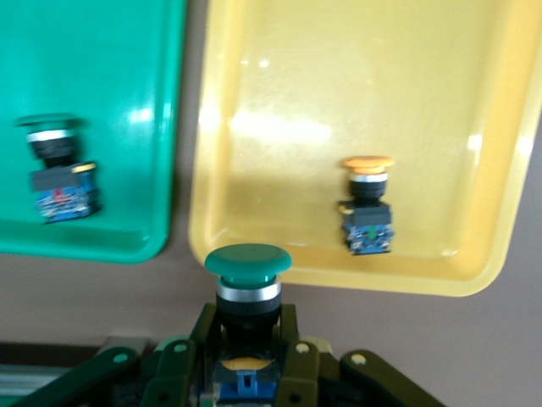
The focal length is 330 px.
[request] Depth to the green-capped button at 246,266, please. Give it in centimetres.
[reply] Along the camera's viewing axis, the green-capped button at 246,266 is 13.8 cm out.
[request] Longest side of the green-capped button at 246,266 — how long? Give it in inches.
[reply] A ruler laid along the green-capped button at 246,266 would read about 1.5 in.
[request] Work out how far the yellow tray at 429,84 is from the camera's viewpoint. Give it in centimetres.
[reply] The yellow tray at 429,84 has a depth from the camera of 27.7 cm.
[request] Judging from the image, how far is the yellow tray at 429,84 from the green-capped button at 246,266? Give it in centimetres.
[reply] The segment joining the yellow tray at 429,84 and the green-capped button at 246,266 has a length of 23.8 cm.
